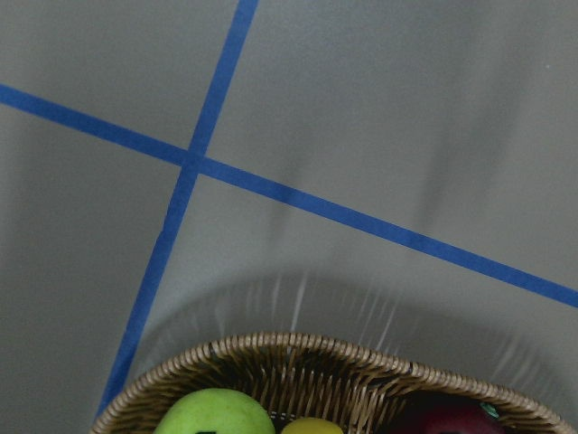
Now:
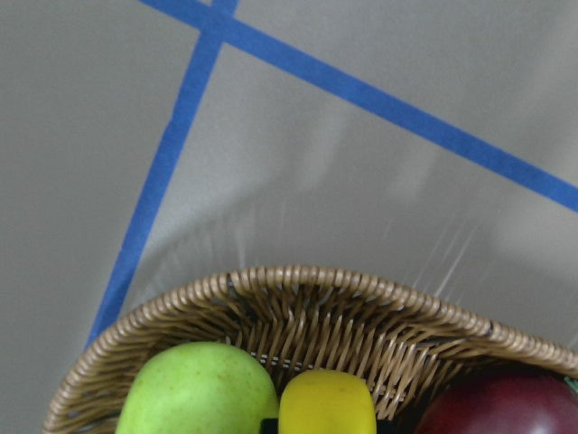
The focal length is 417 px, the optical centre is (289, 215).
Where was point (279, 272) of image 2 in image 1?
[248, 338]
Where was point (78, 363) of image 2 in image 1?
[94, 426]
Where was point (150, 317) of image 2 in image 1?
[152, 381]
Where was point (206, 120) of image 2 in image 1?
[189, 227]
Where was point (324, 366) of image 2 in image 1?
[295, 413]
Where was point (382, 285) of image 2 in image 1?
[325, 341]
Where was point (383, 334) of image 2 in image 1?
[339, 381]
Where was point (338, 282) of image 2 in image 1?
[292, 342]
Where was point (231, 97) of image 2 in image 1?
[206, 209]
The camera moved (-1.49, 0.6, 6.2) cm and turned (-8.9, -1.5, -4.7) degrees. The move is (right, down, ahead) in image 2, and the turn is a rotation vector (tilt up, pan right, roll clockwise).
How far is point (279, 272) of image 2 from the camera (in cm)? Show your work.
In image 1: (248, 338)
Lens distortion: small
Corrected for the turn = (248, 338) rotated by (8.9, 1.5, 4.7) degrees = (253, 267)
Disparity in x = 253 − 279 = -26 px
Pixels from centre = 253 − 289 = -36 px
Depth = (focal length × move right − pixels from centre × move ahead) / disparity = (417 × (-1.49) − (-36) × 6.2) / (-26) = (-621.33 − (-223.2)) / (-26) = -398.13 / (-26) = 15.3 cm
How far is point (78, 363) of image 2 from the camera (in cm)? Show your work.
In image 1: (94, 426)
Lens distortion: small
Corrected for the turn = (94, 426) rotated by (8.9, 1.5, 4.7) degrees = (105, 334)
Disparity in y = 334 − 363 = -29 px
Pixels from centre = 334 − 215 = 119 px
Depth = (focal length × move down − pixels from centre × move ahead) / disparity = (417 × 0.6 − 119 × 6.2) / (-29) = (250.2 − 737.8) / (-29) = -487.6 / (-29) = 16.8 cm
